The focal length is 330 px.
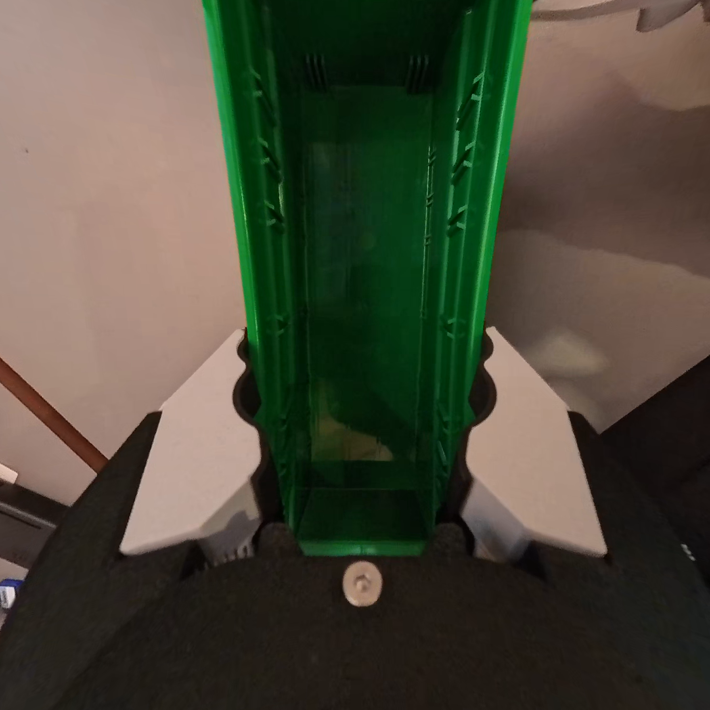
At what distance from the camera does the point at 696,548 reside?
29.7cm

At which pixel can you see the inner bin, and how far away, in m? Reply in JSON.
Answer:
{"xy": [365, 263], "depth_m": 0.187}

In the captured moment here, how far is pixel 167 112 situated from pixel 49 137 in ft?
0.320

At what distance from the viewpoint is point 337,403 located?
0.206 m

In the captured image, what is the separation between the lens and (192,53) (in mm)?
242

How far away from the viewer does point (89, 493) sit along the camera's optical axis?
68mm

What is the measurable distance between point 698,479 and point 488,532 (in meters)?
0.335

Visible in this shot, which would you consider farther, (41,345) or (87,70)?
(41,345)

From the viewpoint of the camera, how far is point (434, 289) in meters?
0.170

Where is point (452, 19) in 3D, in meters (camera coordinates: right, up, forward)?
(0.042, 0.144, 0.140)

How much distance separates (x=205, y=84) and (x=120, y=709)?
32.8cm

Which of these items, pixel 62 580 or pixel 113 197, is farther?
pixel 113 197

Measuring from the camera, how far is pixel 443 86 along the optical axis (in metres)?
0.159

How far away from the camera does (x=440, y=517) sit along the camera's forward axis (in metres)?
0.167

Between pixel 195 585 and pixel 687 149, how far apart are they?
0.356m

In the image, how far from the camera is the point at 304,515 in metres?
0.200

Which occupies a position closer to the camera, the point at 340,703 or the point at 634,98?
the point at 340,703

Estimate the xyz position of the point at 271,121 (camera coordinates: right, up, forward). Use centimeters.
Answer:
(-3.6, 10.1, 14.3)
